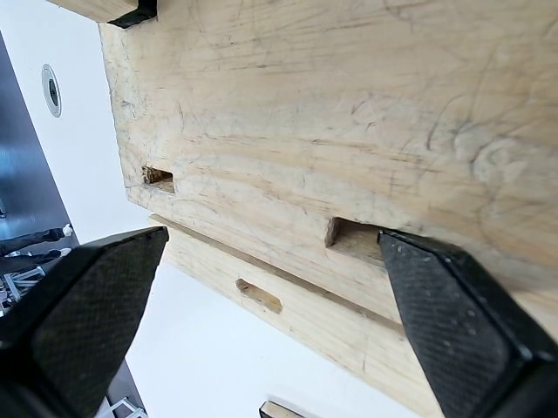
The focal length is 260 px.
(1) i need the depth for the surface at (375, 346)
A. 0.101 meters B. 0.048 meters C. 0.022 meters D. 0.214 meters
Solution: A. 0.101 meters
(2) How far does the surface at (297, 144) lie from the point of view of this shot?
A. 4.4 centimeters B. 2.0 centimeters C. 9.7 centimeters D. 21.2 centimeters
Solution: C. 9.7 centimeters
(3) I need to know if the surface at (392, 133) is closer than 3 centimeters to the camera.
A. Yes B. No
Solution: B. No
